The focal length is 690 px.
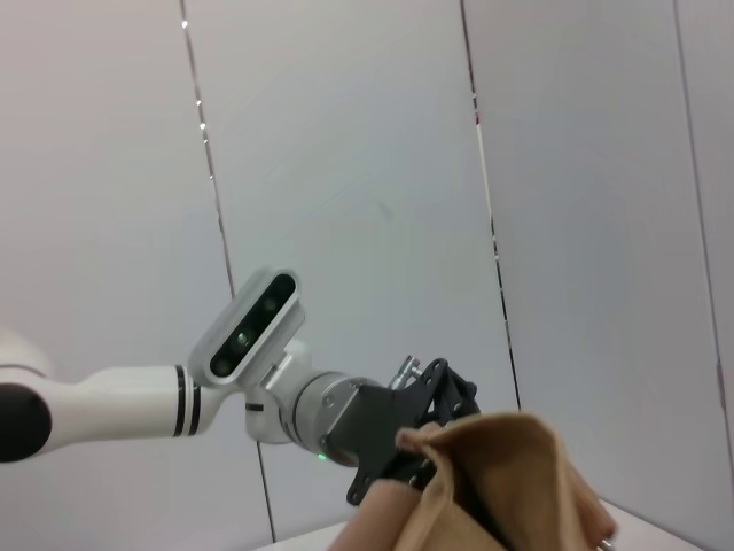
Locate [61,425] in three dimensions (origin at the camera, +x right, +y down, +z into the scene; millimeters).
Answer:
(-211, 100, 473)

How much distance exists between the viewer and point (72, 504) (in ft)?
2.836

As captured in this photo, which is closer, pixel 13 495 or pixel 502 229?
pixel 13 495

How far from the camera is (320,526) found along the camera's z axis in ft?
3.186

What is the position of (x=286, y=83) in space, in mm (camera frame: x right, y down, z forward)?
(-120, -263, 945)

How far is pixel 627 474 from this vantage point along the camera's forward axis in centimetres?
85.3

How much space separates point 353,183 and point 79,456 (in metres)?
0.500

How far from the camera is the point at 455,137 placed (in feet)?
3.362

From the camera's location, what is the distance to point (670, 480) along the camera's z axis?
0.786 metres

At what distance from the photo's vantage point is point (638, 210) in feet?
2.471

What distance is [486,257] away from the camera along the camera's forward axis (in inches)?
41.15

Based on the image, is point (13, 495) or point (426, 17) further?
point (426, 17)

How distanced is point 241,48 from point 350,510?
2.132 ft

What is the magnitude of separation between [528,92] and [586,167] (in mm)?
142

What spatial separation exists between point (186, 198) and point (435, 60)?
40.7cm

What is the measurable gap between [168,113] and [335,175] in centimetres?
23.3

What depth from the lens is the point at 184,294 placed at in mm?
911

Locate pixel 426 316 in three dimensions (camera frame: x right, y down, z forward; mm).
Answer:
(75, 57, 1017)

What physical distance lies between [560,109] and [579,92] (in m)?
0.040

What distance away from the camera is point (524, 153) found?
0.922 meters
